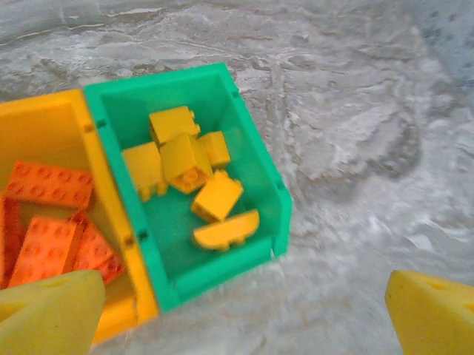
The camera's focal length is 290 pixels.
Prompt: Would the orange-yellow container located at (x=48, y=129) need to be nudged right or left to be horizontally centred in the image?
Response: Right

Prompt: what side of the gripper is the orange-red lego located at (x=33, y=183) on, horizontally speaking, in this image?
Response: Left

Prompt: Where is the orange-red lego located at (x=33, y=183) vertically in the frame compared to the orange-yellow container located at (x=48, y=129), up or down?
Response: Down

